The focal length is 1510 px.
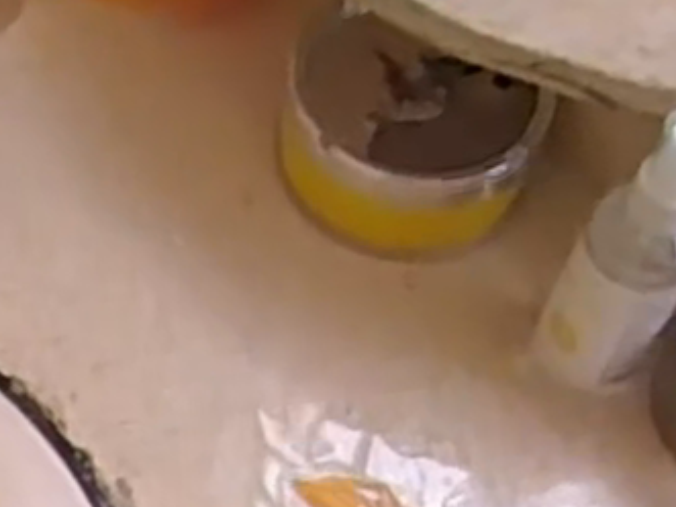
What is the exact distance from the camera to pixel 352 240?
62.0 cm

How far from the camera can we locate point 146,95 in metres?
0.64

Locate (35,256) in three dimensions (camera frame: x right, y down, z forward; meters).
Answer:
(-0.120, 0.001, 0.596)

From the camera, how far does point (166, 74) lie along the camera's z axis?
64.3 cm

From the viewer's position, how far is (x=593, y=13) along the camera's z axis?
19.57 inches

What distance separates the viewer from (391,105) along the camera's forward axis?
602 millimetres

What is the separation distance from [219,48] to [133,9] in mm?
42

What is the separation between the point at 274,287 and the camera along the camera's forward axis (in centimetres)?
60.6

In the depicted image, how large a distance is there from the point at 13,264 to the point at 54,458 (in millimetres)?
90

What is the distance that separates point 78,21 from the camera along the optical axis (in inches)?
25.64

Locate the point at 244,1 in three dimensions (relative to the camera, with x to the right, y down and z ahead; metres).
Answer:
(-0.040, -0.107, 0.643)

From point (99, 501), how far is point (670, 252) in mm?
213

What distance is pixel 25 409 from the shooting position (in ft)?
1.83

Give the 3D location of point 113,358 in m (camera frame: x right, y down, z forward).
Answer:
(-0.085, 0.040, 0.573)

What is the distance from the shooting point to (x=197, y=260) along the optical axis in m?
0.61
